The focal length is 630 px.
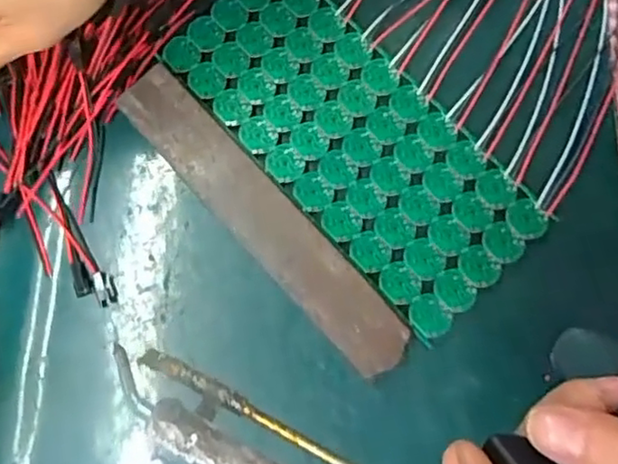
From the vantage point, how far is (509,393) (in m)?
0.340

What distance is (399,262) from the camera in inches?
13.43

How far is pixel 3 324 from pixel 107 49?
0.529ft

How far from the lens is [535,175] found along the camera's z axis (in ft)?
1.157

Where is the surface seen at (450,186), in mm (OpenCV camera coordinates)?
(76, -27, 346)

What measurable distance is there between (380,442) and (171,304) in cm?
12.6

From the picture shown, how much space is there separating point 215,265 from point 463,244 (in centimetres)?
13.3

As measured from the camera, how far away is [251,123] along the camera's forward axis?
1.138ft

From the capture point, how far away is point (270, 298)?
347 mm

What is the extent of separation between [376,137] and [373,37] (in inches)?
2.31

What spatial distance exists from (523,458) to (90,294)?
0.223 meters

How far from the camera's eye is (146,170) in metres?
0.350

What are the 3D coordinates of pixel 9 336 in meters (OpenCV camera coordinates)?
(-0.162, 0.054, 0.342)

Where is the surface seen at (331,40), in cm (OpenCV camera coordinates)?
(1.2, -11.1, 35.1)

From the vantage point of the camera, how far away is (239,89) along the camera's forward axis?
1.145 ft

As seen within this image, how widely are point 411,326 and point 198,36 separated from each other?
7.84 inches

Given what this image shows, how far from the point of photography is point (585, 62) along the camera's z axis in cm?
36.0

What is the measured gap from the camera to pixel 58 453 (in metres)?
0.331
